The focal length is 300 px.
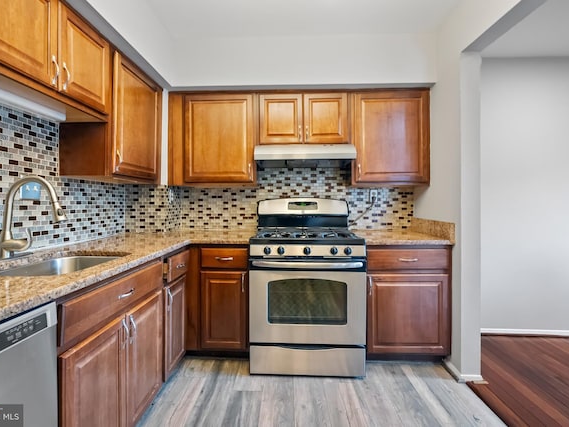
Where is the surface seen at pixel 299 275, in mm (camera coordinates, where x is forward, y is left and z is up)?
(2040, -98, -416)

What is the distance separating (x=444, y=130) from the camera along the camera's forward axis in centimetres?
223

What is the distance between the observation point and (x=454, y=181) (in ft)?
6.86

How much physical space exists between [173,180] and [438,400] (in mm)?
2377

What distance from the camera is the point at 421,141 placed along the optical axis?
2473 millimetres

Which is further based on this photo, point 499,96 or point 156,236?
point 499,96

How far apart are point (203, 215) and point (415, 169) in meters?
1.86

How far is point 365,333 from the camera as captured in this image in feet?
6.73

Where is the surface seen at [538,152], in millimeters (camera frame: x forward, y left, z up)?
(2670, -2166, 521)

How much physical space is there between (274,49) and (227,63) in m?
0.39

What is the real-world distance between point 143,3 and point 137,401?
2.29 metres

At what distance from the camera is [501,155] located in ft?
8.80

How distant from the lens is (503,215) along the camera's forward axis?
2.69 metres

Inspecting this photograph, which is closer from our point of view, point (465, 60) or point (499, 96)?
point (465, 60)

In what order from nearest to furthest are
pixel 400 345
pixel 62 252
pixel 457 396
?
pixel 62 252
pixel 457 396
pixel 400 345

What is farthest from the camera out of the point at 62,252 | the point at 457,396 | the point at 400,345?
the point at 400,345

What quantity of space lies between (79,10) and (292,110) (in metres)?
1.50

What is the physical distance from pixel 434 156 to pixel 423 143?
15 centimetres

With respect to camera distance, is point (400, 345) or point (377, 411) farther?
point (400, 345)

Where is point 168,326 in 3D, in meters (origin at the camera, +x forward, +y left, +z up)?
(1.84, 0.72, -0.70)

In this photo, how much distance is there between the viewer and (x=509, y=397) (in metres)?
1.85

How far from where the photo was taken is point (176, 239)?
81.7 inches

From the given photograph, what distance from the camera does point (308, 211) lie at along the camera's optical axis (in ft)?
8.52
